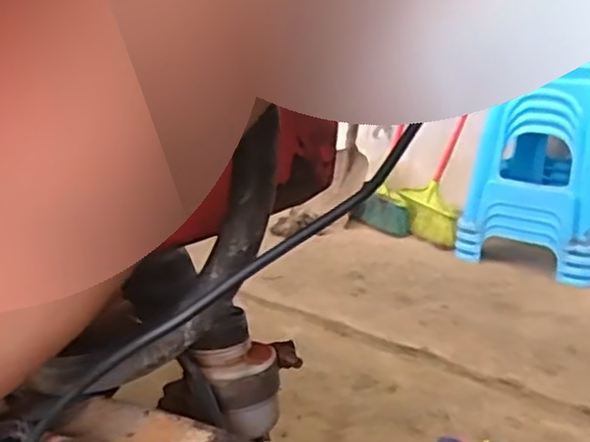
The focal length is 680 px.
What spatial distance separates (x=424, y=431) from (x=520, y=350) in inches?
17.53

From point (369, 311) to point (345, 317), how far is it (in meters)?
0.071

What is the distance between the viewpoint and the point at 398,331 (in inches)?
67.52

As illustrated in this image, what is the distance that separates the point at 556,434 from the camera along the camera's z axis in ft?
4.355

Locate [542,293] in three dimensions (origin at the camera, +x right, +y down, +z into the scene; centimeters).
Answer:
(71.0, 21.3, 202.7)

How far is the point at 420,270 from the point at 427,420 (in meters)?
0.845

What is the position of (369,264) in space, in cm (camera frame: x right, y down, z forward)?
(23.9, 14.7, 225.2)

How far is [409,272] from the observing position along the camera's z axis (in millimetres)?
2151

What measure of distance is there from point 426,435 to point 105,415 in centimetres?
109.5

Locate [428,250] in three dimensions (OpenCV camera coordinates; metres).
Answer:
(0.468, 0.109, 2.469)

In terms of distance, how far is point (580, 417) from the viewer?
138.7 cm

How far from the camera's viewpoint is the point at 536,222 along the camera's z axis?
7.097 ft

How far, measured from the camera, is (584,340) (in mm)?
1731

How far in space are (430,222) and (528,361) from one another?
3.118 ft

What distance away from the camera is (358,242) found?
2426mm

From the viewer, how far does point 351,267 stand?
224.1cm

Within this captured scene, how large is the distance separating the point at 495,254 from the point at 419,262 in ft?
0.828

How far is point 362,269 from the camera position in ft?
7.300
